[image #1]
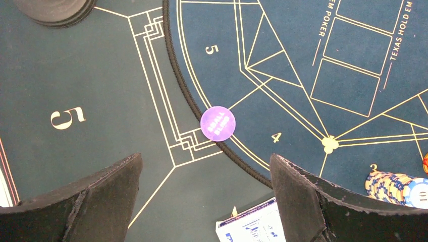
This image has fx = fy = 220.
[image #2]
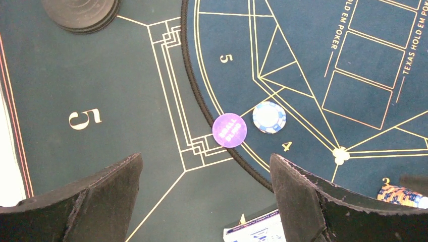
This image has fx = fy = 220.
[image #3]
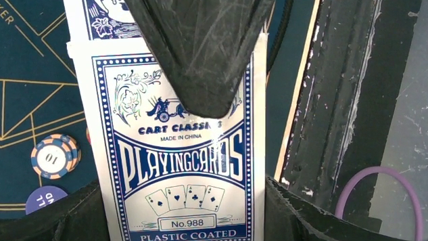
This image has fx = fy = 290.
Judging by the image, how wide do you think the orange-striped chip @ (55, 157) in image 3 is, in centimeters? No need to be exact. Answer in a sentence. The real width of the orange-striped chip @ (55, 157) in image 3 is roughly 4 centimeters.
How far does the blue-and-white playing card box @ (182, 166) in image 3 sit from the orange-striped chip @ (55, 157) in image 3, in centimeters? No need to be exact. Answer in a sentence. As the crow flies, the orange-striped chip @ (55, 157) in image 3 to the blue-and-white playing card box @ (182, 166) in image 3 is 23 centimeters.
